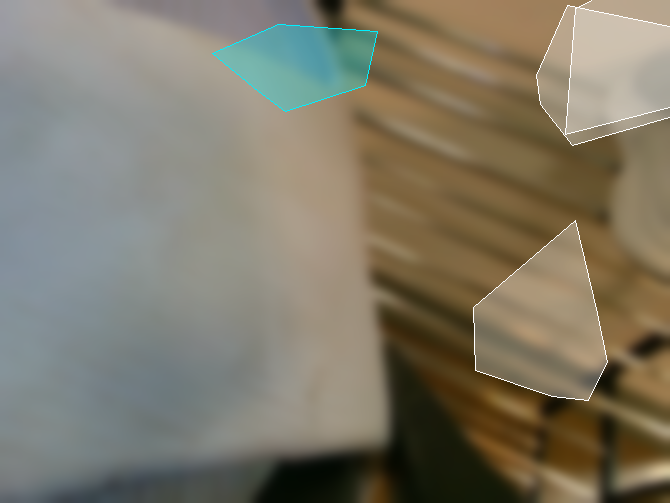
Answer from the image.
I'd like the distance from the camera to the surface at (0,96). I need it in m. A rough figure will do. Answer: It's about 0.06 m away.
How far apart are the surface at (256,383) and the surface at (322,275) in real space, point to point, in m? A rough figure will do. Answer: Best guess: 0.02 m.
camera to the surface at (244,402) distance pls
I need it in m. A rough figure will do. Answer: Close to 0.06 m.
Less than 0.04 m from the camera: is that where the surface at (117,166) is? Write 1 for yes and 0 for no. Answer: 0
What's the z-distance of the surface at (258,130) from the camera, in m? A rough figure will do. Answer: Estimated at 0.07 m.
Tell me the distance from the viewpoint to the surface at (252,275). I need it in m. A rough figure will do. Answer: It's 0.07 m away.
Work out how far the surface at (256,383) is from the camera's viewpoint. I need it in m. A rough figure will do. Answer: Close to 0.06 m.
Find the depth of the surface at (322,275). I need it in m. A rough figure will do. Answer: That's 0.07 m.
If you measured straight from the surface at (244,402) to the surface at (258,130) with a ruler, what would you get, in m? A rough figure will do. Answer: About 0.04 m.
